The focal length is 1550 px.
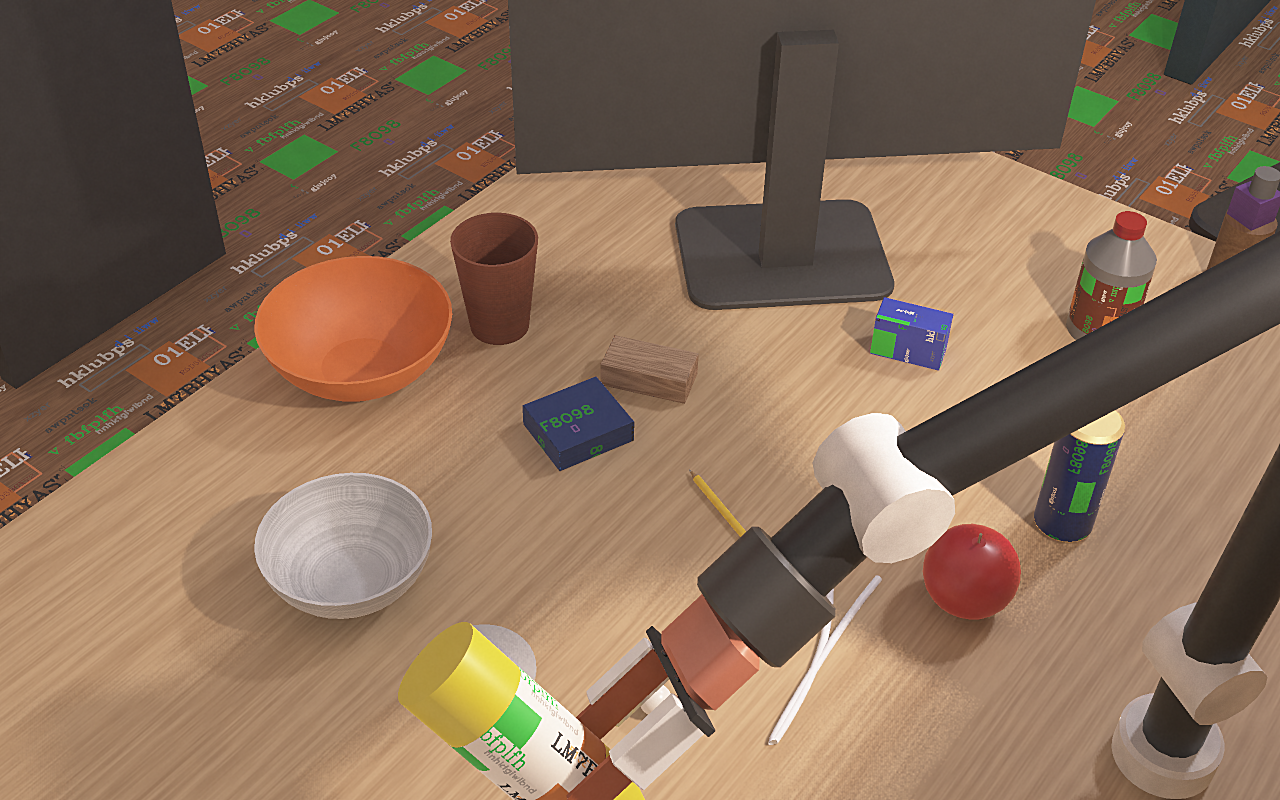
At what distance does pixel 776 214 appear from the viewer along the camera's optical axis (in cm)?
160.8

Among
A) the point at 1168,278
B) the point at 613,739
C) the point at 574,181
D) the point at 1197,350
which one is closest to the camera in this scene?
the point at 1197,350

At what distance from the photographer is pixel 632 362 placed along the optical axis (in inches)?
59.70

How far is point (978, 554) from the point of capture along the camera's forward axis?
1.288 meters

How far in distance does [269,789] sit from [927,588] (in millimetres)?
563

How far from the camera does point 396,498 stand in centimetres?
136.7

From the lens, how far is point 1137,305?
1550mm

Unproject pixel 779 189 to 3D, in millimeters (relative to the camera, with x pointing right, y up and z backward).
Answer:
(143, 215, -1586)

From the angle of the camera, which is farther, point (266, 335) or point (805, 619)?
point (266, 335)

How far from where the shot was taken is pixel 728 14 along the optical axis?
147.0cm

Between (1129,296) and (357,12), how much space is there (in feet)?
7.721

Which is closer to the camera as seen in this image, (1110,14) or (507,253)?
(507,253)

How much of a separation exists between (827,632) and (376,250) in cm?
173.5

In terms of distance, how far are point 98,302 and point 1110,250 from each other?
177.2 cm

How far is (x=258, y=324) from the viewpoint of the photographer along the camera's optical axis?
4.909ft

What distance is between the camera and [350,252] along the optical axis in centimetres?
284.7

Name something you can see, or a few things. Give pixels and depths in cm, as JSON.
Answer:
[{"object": "can", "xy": [1078, 479], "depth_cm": 133.6}, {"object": "bottle", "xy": [1112, 275], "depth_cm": 152.0}]

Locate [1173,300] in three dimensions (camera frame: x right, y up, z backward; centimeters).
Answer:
(30.2, 5.6, -87.7)
